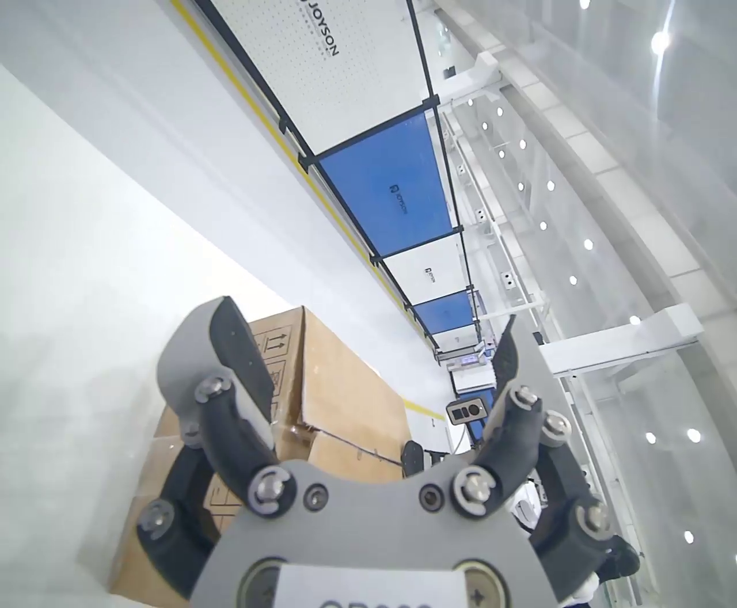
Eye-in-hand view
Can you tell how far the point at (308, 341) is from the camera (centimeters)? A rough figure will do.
27 cm.
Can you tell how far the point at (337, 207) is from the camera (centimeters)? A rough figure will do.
279 cm.
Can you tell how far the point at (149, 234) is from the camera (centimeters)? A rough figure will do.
31 cm.
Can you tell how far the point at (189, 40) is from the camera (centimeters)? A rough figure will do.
133 cm.
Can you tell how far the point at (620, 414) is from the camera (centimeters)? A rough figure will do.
756 cm.
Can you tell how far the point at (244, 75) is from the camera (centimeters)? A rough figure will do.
176 cm.
